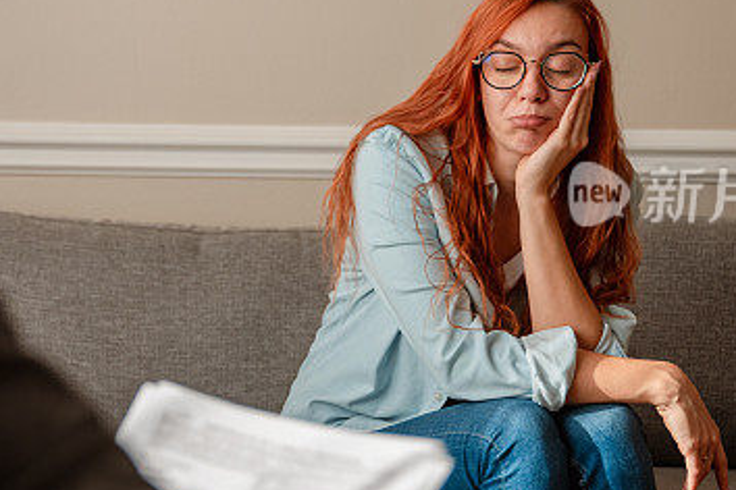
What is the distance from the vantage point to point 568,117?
2246 mm

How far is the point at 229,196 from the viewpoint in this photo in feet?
9.71

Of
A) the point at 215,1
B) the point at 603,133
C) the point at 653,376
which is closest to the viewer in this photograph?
the point at 653,376

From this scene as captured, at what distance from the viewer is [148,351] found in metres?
2.42

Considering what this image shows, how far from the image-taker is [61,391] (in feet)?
2.04

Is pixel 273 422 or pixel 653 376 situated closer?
pixel 273 422

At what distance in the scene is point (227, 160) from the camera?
2.94 meters

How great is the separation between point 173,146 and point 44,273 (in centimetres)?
57

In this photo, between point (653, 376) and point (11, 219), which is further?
point (11, 219)

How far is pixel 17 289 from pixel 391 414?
0.70m

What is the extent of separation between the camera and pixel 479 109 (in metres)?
2.29

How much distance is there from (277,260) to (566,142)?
0.56 meters

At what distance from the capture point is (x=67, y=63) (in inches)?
116

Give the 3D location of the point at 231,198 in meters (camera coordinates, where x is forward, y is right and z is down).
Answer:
(2.96, -0.28, -0.10)

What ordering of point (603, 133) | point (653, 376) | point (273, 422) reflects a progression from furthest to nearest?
1. point (603, 133)
2. point (653, 376)
3. point (273, 422)

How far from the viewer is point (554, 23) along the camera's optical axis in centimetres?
225

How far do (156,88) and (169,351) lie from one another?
73 cm

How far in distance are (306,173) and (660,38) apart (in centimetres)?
74

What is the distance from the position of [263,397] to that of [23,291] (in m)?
0.44

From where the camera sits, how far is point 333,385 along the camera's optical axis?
220 cm

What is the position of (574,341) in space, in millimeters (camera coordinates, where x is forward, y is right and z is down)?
(2017, 276, 129)

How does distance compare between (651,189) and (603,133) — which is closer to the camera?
(603,133)

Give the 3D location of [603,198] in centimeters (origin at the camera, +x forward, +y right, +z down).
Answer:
(235, 37, -7)
